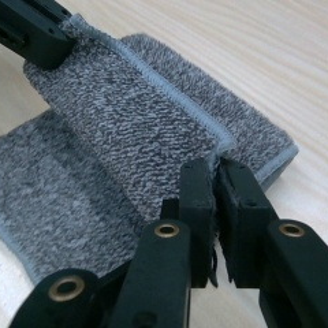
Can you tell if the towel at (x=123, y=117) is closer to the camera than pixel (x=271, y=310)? no
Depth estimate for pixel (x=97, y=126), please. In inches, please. 4.5
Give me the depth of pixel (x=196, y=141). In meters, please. 0.097
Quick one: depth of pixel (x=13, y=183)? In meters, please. 0.166
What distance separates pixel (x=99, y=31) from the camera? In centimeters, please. 13.9
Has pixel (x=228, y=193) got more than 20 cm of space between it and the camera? no
